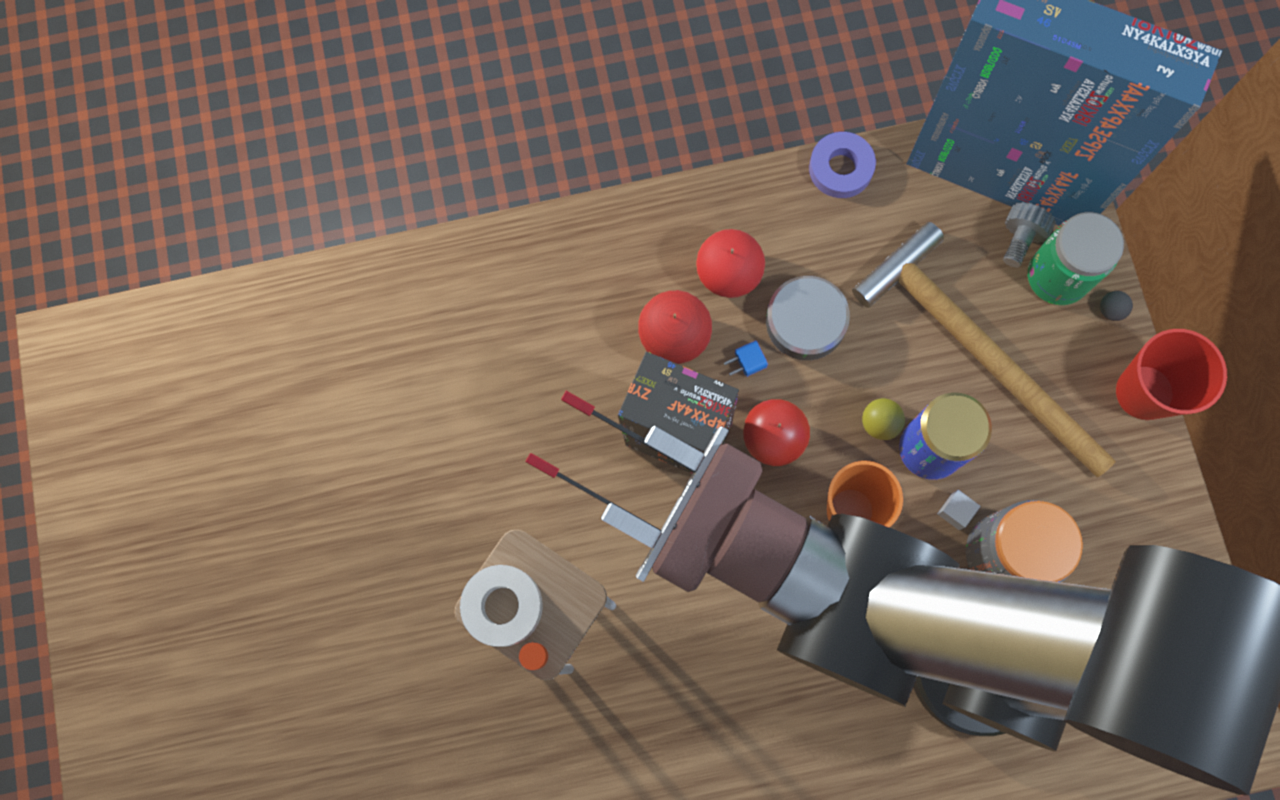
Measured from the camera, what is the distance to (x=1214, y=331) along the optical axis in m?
1.601

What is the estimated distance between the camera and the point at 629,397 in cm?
107.9

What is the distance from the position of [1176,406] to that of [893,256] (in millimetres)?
323

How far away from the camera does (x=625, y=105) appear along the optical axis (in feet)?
6.920

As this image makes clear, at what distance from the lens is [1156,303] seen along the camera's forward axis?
175.1cm

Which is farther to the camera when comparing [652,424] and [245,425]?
[245,425]

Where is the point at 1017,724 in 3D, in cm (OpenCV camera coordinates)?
(30.6, 26.3, 95.1)

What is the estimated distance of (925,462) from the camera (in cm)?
114.4

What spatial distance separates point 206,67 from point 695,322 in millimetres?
1398

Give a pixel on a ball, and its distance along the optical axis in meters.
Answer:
[883, 419], 1.182 meters

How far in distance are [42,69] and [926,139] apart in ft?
5.673

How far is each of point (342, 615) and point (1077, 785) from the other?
2.457ft

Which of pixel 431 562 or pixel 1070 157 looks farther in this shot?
pixel 431 562

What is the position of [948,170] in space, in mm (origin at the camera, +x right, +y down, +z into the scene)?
(331, -246, 1256)

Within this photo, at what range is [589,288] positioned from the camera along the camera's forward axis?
1.268 meters

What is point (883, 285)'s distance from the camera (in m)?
1.231

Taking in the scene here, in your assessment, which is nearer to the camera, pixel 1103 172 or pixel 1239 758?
pixel 1239 758

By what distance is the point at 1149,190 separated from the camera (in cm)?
169.7
